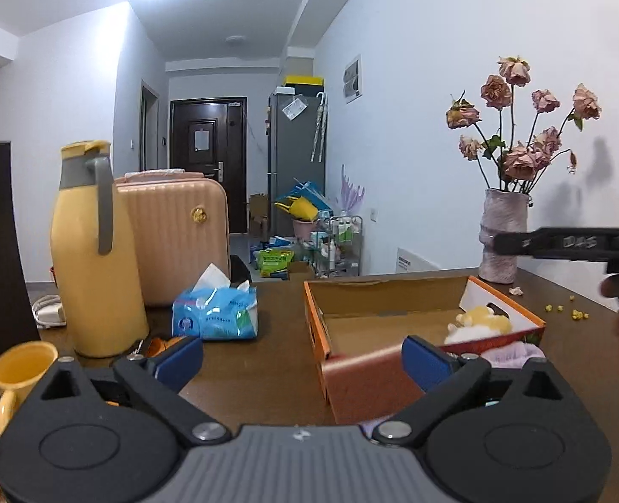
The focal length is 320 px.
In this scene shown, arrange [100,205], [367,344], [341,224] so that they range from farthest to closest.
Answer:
[341,224], [367,344], [100,205]

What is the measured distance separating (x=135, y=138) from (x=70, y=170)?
123.18 inches

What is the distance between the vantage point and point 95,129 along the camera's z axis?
2.133 m

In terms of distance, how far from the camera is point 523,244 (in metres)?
0.197

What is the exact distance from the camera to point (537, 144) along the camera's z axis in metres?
0.561

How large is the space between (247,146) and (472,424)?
16.170ft

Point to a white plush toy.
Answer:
(462, 335)

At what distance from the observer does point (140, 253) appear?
51.0 centimetres

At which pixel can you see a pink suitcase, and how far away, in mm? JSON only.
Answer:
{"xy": [176, 239], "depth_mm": 526}

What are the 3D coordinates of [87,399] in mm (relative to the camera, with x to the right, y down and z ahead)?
(-54, 36, 57)

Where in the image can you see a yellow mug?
[20,372]

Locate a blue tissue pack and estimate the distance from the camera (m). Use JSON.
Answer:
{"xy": [215, 312], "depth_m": 0.456}

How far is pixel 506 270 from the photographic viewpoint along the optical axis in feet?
2.334

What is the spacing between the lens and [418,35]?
1.295 metres

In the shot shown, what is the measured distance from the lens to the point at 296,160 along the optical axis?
3103 millimetres

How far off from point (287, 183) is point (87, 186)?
286.3cm

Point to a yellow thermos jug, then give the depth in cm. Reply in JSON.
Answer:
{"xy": [92, 252], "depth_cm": 35.0}

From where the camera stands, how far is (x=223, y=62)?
3944mm

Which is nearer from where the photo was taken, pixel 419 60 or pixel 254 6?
pixel 419 60

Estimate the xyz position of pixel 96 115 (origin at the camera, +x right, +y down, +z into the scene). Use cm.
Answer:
(-182.3, -118.9, 210.1)

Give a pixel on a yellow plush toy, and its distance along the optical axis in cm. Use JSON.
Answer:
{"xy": [485, 317], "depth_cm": 42.3}

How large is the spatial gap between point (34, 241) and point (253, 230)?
9.910 feet

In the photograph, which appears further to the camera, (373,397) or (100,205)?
(100,205)
